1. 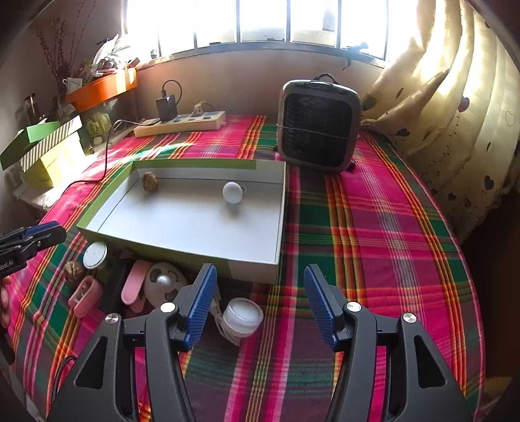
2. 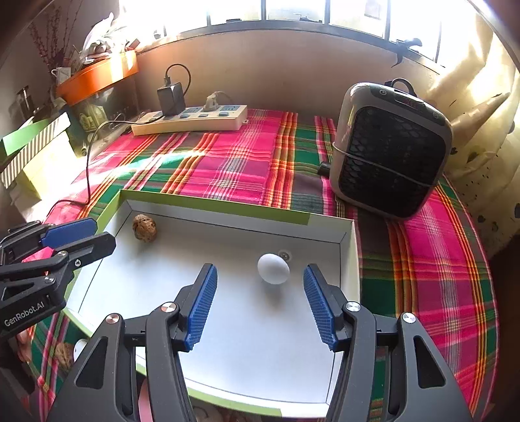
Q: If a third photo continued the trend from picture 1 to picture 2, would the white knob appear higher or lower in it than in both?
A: lower
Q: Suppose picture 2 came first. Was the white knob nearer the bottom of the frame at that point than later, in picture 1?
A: yes
